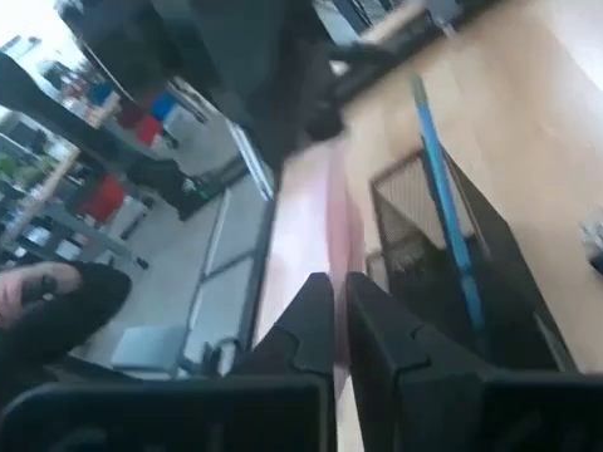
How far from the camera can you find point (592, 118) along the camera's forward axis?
30.0cm

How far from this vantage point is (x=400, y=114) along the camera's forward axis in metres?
0.498

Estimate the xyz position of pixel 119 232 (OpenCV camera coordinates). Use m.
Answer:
(-1.832, 0.068, 4.091)

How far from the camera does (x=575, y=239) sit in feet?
0.845

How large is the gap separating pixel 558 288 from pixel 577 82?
0.629 feet

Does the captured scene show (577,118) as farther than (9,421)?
Yes

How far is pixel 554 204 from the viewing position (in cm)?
28.2

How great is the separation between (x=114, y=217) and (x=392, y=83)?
13.435ft

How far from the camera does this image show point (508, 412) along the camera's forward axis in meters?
0.037

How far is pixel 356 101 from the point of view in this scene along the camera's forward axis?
0.615m

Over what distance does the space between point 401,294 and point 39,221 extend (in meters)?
4.131

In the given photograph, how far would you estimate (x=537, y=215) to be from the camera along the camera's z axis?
0.287m

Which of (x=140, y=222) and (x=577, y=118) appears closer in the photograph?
(x=577, y=118)

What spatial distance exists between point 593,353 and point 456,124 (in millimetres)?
261

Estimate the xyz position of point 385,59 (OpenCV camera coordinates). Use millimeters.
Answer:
(118, -236, 571)

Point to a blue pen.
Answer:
(447, 215)

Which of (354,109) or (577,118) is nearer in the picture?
(577,118)

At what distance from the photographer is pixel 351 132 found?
56.4 cm
